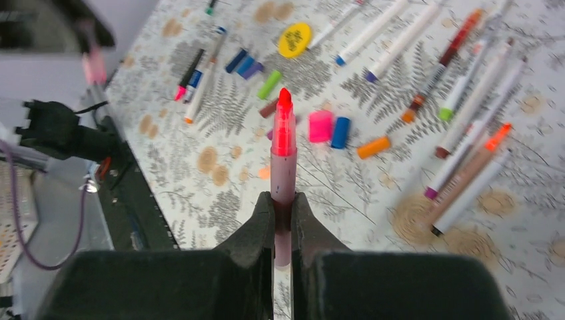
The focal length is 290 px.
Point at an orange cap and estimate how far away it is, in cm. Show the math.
Location: (379, 145)
Edges: (358, 154), (389, 140)
Apparent size = √((389 − 358)² + (154 − 140)²) = 34 px
True size ≈ 3.0 cm
Depth = focal length × true size / apparent size = 290 × 3.0 / 34 = 25.6 cm
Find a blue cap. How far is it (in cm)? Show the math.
Location: (342, 123)
Edges: (337, 148), (344, 117)
Apparent size = √((344 − 337)² + (148 − 117)²) = 32 px
True size ≈ 3.2 cm
Depth = focal length × true size / apparent size = 290 × 3.2 / 32 = 29.0 cm
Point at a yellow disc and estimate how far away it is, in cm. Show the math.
Location: (295, 39)
Edges: (280, 54), (309, 26)
Apparent size = √((309 − 280)² + (54 − 26)²) = 40 px
True size ≈ 5.0 cm
Depth = focal length × true size / apparent size = 290 × 5.0 / 40 = 36.2 cm
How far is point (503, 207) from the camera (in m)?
0.211
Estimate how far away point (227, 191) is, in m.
0.378
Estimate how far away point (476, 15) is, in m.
0.256
